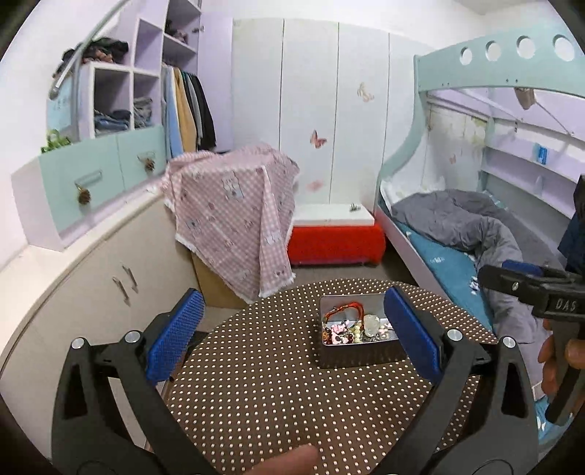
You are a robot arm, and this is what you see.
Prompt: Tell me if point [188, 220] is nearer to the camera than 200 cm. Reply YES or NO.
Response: YES.

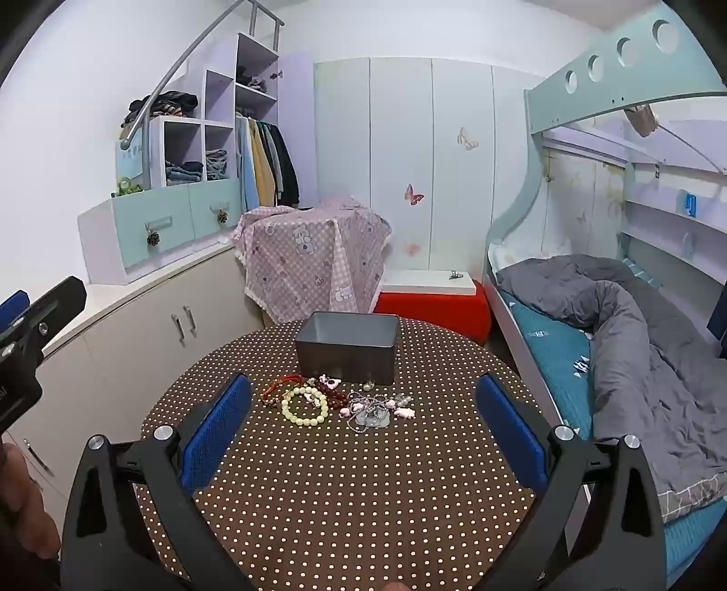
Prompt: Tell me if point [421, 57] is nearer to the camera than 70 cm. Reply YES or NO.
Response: NO.

